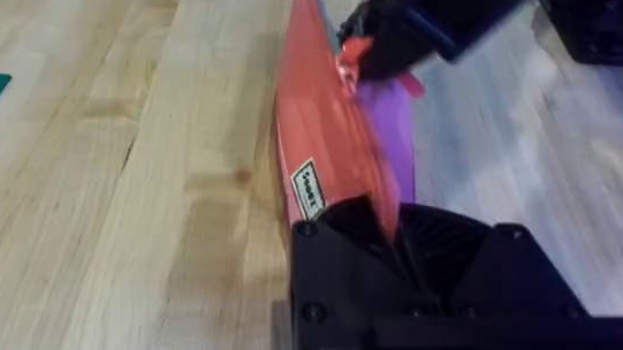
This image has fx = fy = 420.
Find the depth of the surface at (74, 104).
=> about 31.7 cm
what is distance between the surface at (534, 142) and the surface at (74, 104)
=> about 36.2 cm
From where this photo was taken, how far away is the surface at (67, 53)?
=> about 34.7 cm
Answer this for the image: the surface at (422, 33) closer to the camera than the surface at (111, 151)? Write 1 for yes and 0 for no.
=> 1
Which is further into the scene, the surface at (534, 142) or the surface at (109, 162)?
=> the surface at (534, 142)
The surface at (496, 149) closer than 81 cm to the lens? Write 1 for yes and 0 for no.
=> 1
